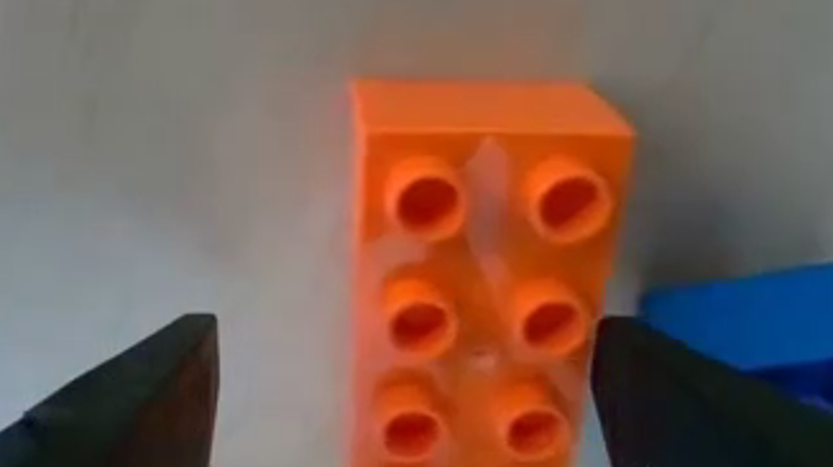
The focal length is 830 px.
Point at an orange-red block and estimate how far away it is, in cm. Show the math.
Location: (496, 159)
Endpoints: (353, 313), (596, 316)
Size in pixels = √((596 - 353)² + (316 - 313)²) = 243 px
Physical size ≈ 2.9 cm
Depth = focal length × physical size / size in pixels = 830 × 2.9 / 243 = 9.9 cm
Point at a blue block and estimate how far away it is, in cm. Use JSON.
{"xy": [808, 325], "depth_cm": 11.3}
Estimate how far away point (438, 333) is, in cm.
10.0
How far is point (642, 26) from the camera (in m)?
0.116
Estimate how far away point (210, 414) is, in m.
0.099
